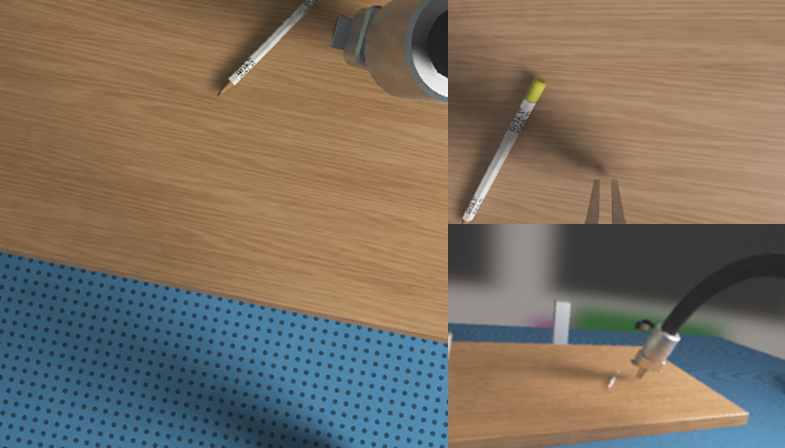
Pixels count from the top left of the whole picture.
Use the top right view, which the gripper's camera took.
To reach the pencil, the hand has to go left.
